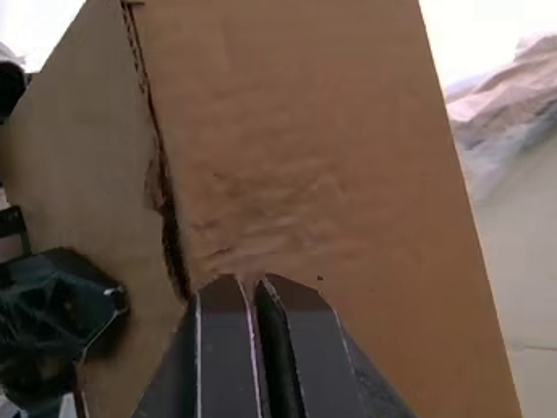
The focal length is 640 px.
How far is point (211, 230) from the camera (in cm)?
10.7
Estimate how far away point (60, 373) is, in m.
0.193
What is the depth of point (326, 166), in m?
0.118
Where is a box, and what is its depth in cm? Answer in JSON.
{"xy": [230, 115], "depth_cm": 11.0}
